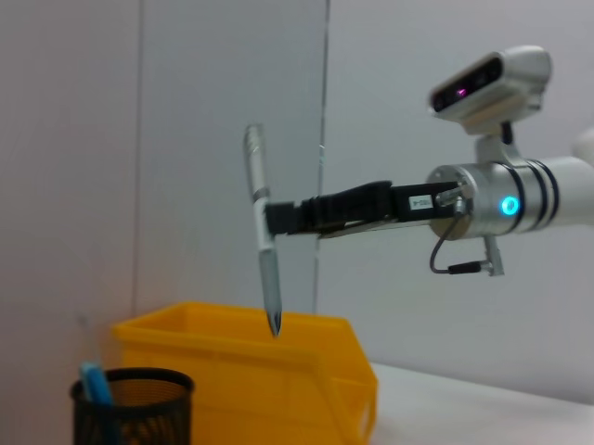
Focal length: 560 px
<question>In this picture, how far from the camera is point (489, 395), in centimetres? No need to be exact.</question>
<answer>75 centimetres.</answer>
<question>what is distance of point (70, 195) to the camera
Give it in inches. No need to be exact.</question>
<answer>19 inches.</answer>
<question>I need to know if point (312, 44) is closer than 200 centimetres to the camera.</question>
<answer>Yes.</answer>
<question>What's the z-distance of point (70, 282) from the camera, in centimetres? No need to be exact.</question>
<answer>49 centimetres.</answer>
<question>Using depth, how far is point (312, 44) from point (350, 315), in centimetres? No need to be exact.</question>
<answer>42 centimetres.</answer>
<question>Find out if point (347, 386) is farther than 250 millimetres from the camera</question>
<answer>Yes.</answer>
